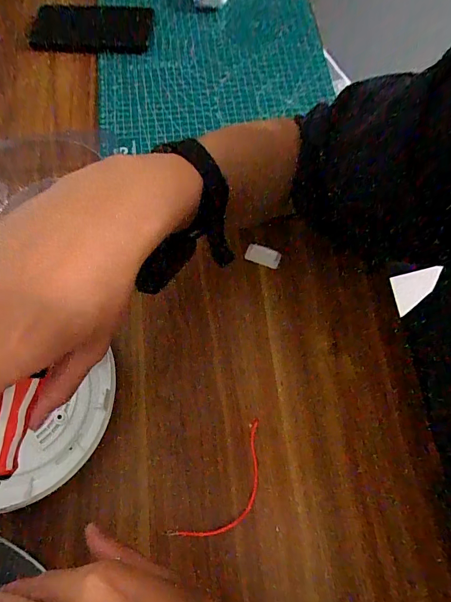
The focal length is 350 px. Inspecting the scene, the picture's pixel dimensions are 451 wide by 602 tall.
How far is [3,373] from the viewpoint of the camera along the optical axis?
0.15 m

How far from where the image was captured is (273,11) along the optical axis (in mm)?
609

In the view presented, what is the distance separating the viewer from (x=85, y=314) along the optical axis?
17.1 cm

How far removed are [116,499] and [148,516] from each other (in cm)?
3.2

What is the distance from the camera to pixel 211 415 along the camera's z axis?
0.32m

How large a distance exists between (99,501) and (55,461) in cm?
5.3

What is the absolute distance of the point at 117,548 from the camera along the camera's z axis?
0.588 feet

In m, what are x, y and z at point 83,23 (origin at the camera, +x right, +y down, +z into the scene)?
(-0.212, -0.386, 0.555)

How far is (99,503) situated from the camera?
10.05 inches

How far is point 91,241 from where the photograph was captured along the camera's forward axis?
179mm

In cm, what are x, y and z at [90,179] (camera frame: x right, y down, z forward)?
(-7.4, -6.3, 19.2)

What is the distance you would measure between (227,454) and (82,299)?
0.679 ft

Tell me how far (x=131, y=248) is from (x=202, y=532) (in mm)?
234

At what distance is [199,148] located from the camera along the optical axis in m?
0.25

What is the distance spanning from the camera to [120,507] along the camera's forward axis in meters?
0.26

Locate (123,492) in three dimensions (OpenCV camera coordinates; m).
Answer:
(-0.089, 0.166, 0.265)
